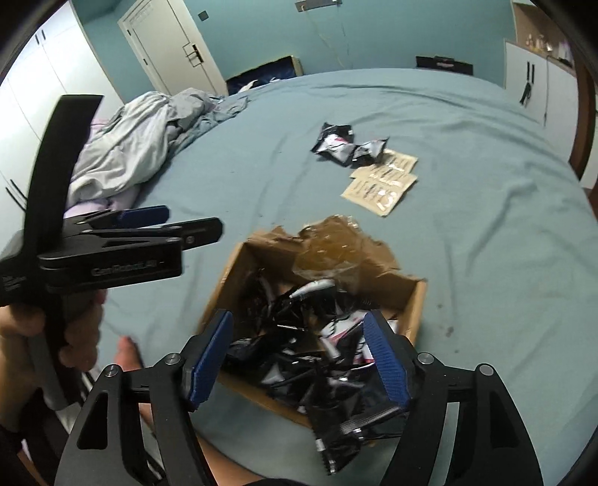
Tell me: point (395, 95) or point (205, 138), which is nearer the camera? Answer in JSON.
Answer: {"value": "point (395, 95)"}
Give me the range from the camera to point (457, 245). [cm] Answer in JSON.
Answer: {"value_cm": 22.8}
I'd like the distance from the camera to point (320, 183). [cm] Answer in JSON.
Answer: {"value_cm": 35.1}
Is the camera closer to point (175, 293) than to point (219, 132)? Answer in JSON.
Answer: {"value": true}
